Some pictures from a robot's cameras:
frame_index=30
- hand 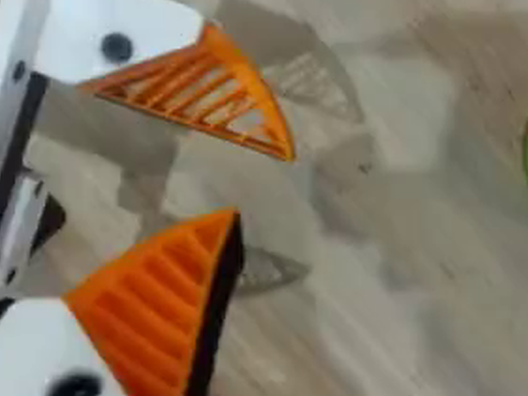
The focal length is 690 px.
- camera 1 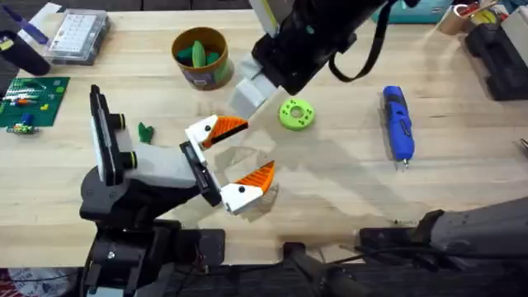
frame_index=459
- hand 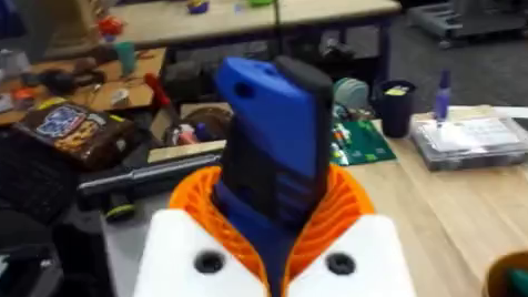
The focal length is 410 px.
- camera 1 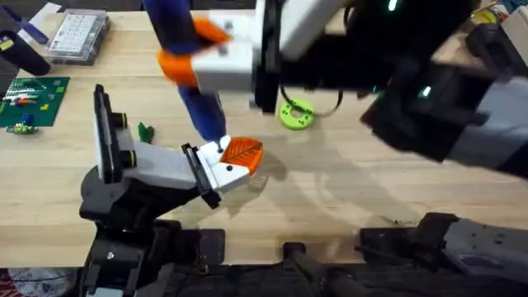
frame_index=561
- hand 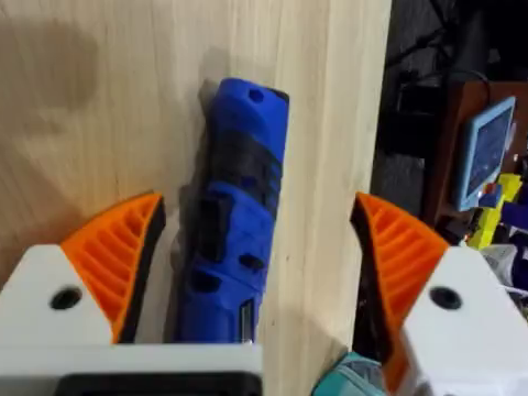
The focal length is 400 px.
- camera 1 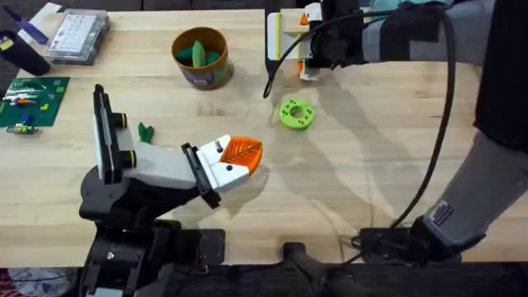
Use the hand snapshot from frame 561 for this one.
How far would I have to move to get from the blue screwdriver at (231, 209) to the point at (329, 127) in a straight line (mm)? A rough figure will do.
134
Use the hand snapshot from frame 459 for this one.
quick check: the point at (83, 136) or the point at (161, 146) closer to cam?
point at (83, 136)
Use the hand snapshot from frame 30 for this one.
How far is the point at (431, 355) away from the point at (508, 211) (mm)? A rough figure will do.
108
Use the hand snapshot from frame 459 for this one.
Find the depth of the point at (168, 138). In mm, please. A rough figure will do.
1263
